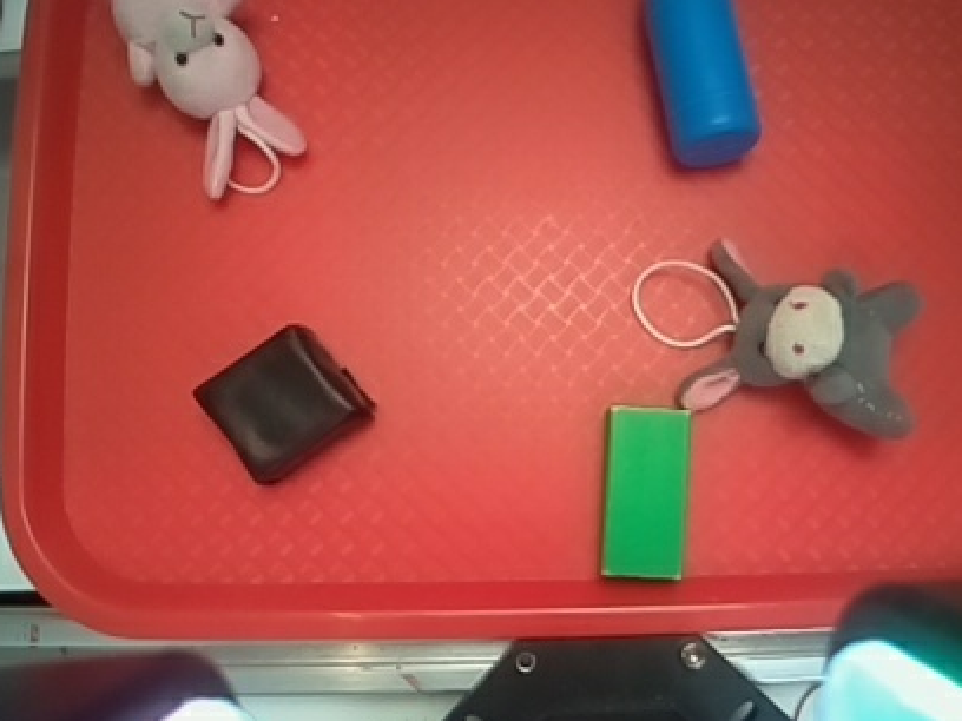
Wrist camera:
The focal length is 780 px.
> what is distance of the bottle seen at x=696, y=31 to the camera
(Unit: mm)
About 277 mm.
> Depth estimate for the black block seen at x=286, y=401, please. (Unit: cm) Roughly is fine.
I'd say 27 cm.
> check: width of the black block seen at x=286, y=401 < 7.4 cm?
Yes.
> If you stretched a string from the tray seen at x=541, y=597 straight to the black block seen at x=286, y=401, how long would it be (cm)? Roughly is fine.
They're about 11 cm apart.
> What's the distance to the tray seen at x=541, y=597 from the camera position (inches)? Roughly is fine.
The tray seen at x=541, y=597 sits about 11 in away.
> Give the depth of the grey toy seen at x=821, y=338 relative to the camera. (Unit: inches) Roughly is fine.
The depth is 10 in.
